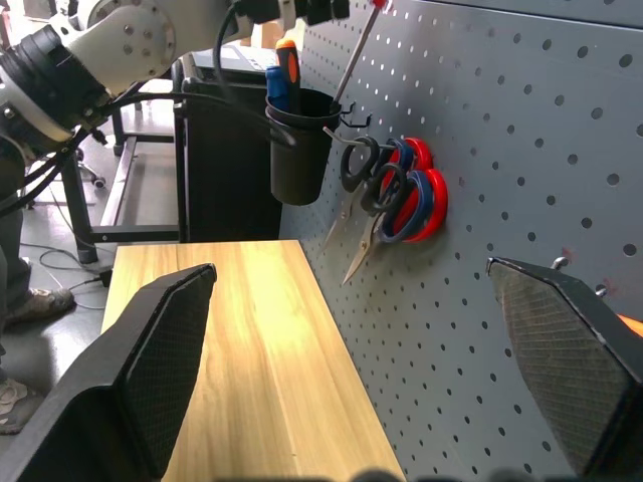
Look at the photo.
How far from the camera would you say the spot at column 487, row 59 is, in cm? 25.9 cm
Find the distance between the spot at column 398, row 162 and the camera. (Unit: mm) 313 mm
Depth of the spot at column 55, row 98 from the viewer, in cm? 26.5 cm
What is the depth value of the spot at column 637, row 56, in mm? 177 mm
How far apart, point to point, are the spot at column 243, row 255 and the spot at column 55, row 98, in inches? 15.6 in
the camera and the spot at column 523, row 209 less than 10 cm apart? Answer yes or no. No
